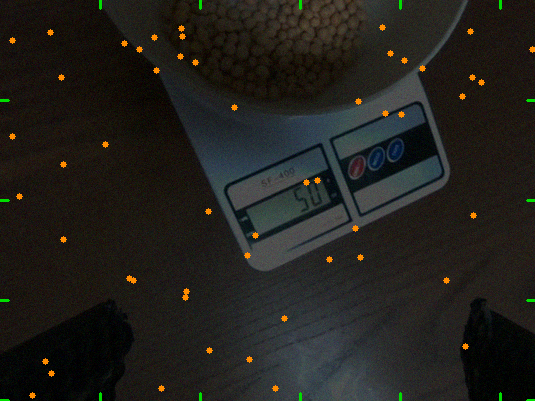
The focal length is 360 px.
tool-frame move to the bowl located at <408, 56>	Right by 0.051 metres; up by 0.059 metres; forward by 0.109 metres
